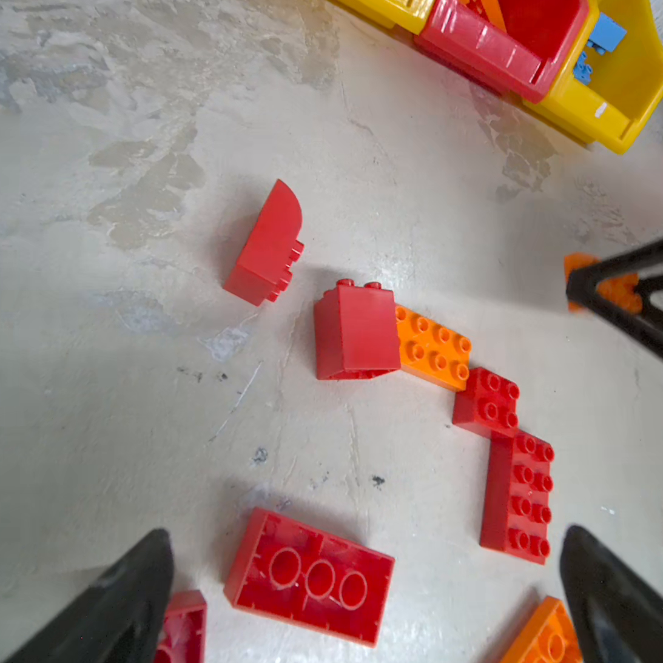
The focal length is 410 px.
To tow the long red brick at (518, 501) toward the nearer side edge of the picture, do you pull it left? No
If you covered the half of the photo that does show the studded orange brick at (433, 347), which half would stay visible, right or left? Left
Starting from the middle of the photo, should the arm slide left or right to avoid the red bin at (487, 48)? Left
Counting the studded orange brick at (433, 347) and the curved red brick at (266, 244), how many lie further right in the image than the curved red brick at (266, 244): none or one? One
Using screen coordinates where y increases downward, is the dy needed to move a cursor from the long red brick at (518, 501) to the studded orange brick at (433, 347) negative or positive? Negative
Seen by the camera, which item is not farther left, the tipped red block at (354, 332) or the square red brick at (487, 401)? The square red brick
